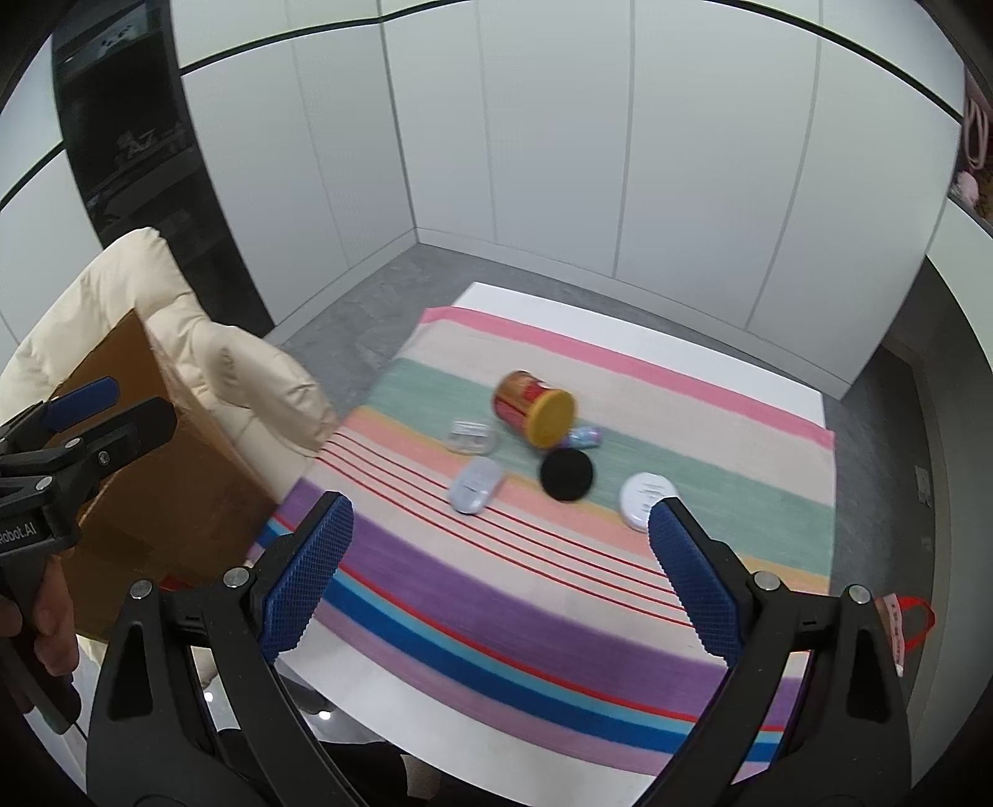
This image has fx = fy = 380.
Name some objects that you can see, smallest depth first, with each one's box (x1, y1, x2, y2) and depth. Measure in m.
striped tablecloth: [256, 307, 835, 777]; 0.268 m
brown jar with yellow lid: [492, 371, 576, 449]; 0.332 m
white computer mouse: [447, 456, 505, 515]; 0.344 m
black round disc: [539, 448, 595, 502]; 0.347 m

